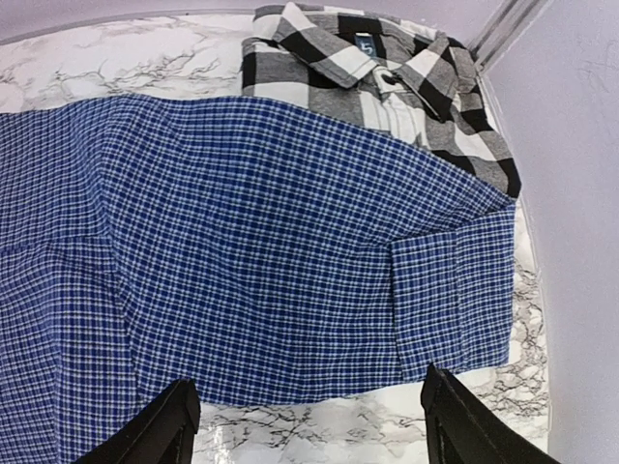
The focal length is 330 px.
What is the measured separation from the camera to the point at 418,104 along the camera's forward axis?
0.23m

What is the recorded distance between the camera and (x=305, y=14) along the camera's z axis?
0.798 ft

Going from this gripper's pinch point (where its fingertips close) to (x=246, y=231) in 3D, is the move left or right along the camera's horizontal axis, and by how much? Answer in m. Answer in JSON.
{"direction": "left", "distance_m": 0.036}

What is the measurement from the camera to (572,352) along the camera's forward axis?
0.781ft

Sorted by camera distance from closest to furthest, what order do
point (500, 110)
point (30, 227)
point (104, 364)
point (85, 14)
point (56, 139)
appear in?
point (104, 364) → point (30, 227) → point (56, 139) → point (85, 14) → point (500, 110)

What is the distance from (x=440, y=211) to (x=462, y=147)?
0.204ft

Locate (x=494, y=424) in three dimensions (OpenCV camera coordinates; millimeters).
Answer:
(46, 47, 61)

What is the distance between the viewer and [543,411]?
0.22 m

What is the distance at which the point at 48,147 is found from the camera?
8.48 inches

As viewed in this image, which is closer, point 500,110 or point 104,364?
point 104,364

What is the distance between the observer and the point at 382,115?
0.21 metres

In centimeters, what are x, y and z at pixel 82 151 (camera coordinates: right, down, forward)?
(-16.8, -6.0, 21.4)

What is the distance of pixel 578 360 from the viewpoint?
0.752 ft

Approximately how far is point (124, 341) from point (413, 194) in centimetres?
21.1

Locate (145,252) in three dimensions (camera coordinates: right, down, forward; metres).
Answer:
(-0.102, 0.015, 0.203)

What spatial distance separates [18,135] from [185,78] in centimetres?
16.2

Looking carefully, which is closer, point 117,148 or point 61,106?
point 117,148

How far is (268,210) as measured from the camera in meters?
0.20

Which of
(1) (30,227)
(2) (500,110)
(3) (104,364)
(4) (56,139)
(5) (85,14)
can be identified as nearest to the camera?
(3) (104,364)

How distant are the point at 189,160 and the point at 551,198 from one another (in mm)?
362

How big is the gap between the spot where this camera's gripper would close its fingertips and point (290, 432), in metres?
0.13

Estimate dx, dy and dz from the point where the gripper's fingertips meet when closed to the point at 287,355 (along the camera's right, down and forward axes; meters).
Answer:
(-0.010, 0.028, 0.109)

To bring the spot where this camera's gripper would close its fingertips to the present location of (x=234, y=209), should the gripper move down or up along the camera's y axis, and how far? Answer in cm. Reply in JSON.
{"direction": "up", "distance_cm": 6.5}

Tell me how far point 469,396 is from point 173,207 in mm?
197

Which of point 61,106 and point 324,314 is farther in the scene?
point 61,106

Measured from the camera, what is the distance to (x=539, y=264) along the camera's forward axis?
298mm

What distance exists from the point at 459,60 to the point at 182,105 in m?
0.26
